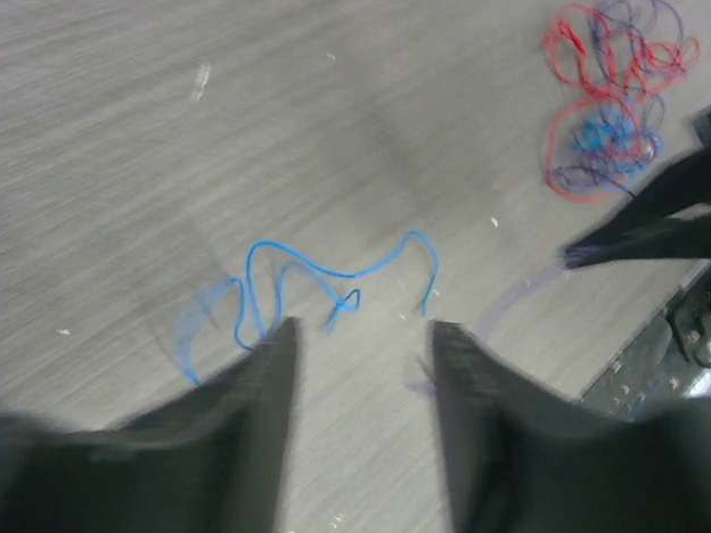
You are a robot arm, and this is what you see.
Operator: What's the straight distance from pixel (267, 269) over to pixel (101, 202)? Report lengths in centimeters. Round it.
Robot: 10 centimeters
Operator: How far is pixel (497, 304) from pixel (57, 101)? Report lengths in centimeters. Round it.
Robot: 33 centimeters
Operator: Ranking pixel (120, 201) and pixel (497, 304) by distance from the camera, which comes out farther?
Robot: pixel (497, 304)
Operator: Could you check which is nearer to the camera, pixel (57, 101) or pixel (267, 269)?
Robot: pixel (57, 101)
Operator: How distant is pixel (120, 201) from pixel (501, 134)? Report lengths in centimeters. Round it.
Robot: 29 centimeters
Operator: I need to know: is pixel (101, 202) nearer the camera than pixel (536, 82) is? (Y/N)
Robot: Y
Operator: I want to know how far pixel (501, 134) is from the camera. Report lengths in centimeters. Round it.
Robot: 40 centimeters
